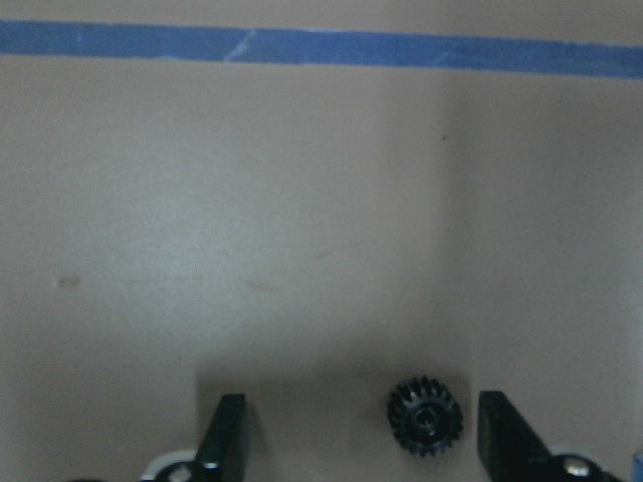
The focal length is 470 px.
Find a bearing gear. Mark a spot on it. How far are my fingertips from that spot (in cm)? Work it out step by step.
Where the fingertips would meet: pixel (360, 409), depth ≈ 16.0 cm
Bearing gear: pixel (425, 416), depth ≈ 14.6 cm
Forward = object depth - fingertip depth = 14.6 - 16.0 = -1.4 cm
Right of the fingertips ≈ 1.9 cm
Down from the fingertips ≈ -0.3 cm
Straight-line distance = sqrt(forward^2 + right^2 + down^2) = sqrt((-1.4)^2 + 1.9^2 + (-0.3)^2) = 2.4 cm
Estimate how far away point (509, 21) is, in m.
0.142
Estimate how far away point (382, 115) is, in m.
0.143
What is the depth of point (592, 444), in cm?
15.5
